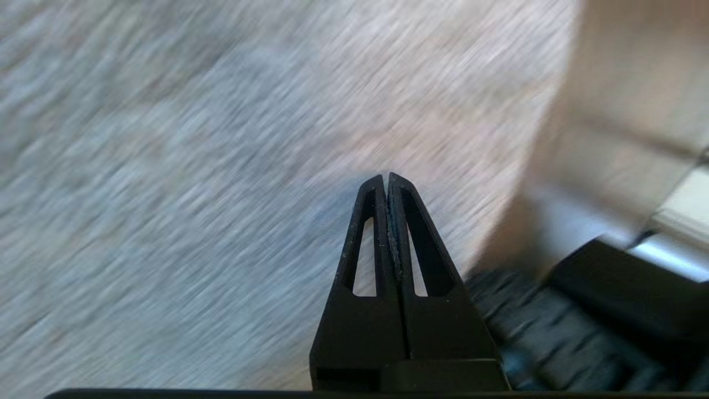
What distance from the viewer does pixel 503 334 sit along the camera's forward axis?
28.1cm

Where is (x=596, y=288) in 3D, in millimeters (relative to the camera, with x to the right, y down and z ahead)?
(243, 85, 361)

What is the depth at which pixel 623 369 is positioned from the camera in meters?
0.272

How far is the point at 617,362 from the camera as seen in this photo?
0.903 ft

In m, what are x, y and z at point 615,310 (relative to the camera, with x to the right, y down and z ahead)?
(0.242, 0.099, 0.333)

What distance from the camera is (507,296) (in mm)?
302

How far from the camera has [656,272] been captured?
0.382 metres

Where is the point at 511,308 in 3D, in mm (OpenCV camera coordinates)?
(128, 85, 294)

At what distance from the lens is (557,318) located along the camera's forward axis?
0.934ft

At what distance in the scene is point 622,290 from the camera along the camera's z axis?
35.6 cm

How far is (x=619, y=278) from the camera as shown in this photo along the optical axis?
373 millimetres

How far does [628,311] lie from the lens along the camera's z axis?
0.329 meters

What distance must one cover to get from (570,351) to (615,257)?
0.201m
